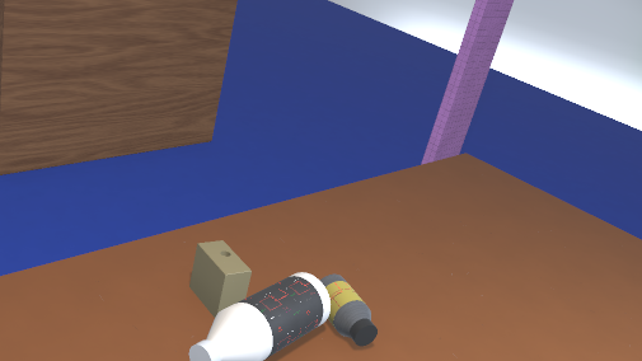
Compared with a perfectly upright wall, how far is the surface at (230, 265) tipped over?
90°
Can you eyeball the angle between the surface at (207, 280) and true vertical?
0°
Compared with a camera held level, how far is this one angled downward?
23°
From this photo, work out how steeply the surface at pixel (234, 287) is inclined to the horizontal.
90°
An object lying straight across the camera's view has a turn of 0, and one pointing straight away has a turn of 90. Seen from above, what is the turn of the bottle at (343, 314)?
62°
